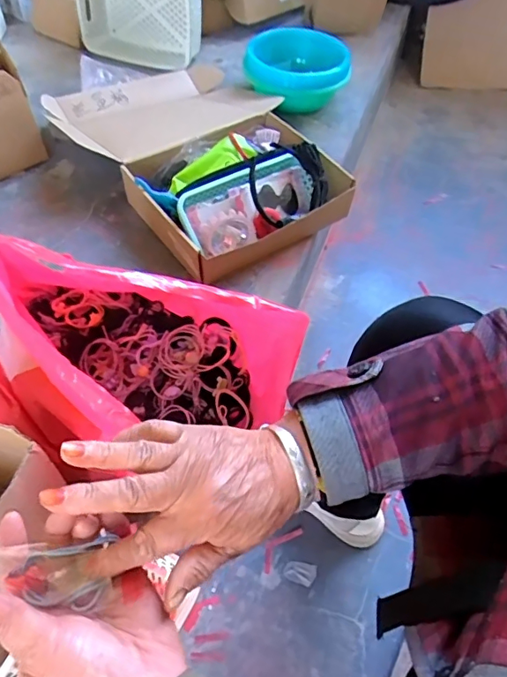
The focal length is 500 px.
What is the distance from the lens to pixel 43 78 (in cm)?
123.4

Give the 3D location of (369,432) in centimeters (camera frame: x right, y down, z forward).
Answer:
(7.6, 6.1, 33.1)

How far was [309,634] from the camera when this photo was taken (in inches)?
27.89

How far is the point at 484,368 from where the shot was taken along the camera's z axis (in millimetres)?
339

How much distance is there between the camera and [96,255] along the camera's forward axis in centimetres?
88.1

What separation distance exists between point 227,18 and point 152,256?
0.950m

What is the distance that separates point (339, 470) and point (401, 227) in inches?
40.36

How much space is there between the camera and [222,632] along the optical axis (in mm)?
700

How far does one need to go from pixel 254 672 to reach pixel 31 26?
1.694 m

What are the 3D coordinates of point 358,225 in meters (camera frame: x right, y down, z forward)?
(0.275, -0.296, 1.323)

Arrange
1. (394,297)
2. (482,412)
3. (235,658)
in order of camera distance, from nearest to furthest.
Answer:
(482,412) → (235,658) → (394,297)

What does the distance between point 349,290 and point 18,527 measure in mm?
879

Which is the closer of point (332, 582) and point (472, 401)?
point (472, 401)

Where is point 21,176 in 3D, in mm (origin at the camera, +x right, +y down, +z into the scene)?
(-465, -323, 1002)

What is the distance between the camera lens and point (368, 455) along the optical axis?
32.9cm

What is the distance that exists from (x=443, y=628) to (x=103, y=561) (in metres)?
0.222

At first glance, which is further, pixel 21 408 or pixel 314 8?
pixel 314 8

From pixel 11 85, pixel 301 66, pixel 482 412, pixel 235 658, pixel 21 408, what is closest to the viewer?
pixel 482 412

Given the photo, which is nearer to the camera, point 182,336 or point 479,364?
point 479,364

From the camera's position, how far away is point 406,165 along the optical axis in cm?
140.6

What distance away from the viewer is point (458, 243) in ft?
4.006

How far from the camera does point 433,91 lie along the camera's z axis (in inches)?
66.10

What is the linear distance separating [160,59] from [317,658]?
1.427 m
